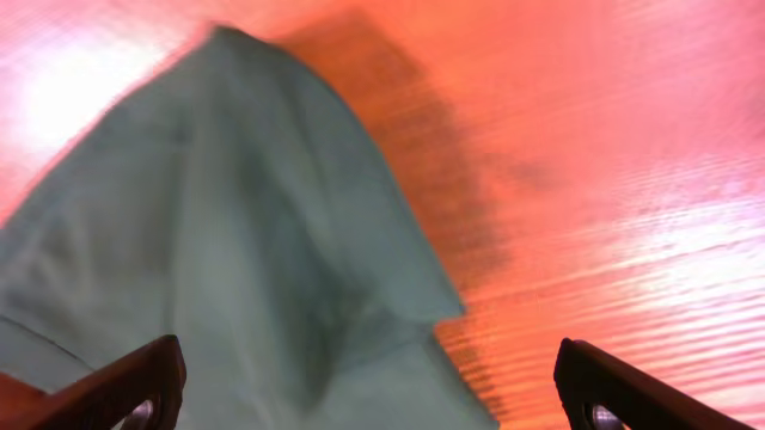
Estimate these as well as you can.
| jaw tip to the cloth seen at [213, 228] distance | 18.4 centimetres |
